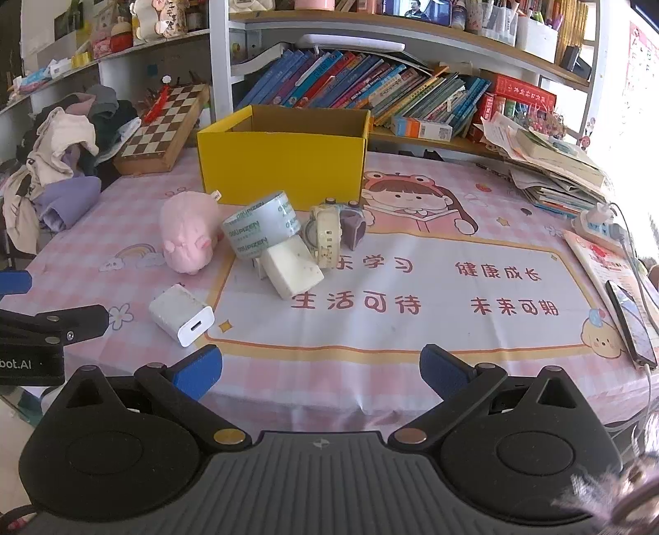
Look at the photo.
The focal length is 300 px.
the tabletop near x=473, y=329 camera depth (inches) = 11.3
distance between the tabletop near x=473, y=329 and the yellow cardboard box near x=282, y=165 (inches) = 12.0
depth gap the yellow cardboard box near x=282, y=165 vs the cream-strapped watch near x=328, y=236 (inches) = 4.0
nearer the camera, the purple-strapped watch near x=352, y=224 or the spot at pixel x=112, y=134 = purple-strapped watch near x=352, y=224
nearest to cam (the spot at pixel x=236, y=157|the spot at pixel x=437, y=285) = spot at pixel x=437, y=285
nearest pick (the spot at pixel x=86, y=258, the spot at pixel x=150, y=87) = spot at pixel x=86, y=258
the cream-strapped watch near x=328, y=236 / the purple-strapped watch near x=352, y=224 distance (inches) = 3.4
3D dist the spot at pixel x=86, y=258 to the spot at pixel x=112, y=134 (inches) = 15.3
